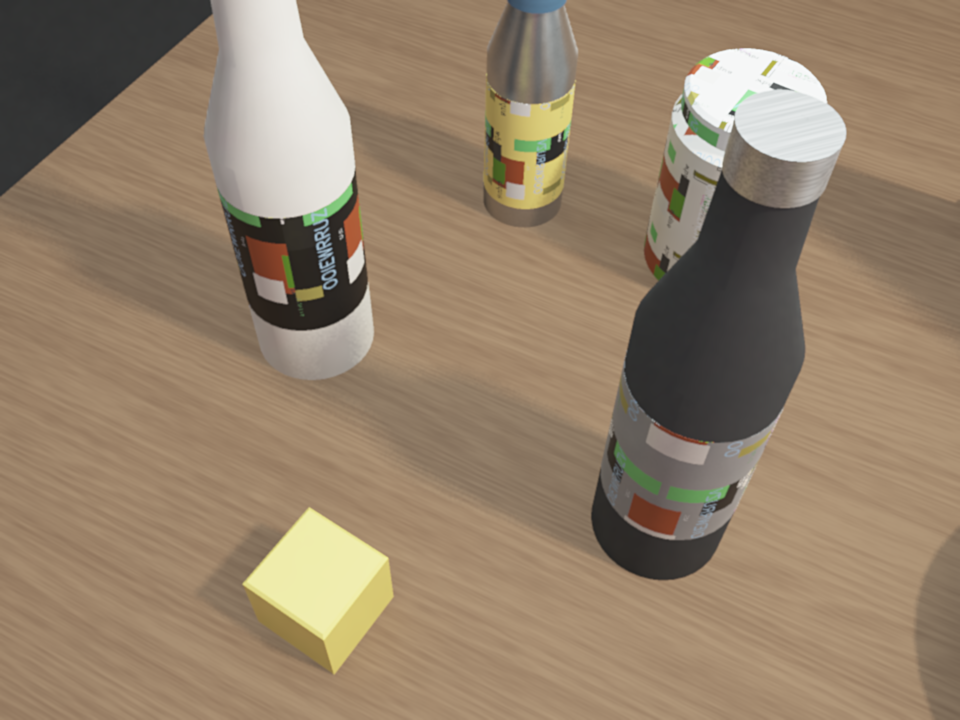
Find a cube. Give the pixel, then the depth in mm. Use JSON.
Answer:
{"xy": [320, 589], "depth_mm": 386}

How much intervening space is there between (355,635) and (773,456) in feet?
0.710

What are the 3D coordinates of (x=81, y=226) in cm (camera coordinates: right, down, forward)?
(-22.8, -7.6, 55.9)

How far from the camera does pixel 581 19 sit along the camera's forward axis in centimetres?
68.7

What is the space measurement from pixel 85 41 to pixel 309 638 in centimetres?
214.2

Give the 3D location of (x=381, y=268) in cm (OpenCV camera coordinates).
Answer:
(-5.5, -5.1, 54.4)

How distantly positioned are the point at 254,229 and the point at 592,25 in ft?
1.205

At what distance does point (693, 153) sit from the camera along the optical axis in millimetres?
459

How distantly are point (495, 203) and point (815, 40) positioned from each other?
285 millimetres

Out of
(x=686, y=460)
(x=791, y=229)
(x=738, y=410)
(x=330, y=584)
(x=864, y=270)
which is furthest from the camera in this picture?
(x=864, y=270)

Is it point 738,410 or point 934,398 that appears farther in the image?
point 934,398

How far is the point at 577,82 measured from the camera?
0.645 m

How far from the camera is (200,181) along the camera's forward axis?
0.583m

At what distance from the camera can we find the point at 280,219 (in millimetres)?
406

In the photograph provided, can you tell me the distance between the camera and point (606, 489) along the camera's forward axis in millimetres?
412

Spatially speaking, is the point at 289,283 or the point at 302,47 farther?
the point at 289,283

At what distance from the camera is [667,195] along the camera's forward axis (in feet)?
1.617

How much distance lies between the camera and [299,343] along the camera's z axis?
0.473m
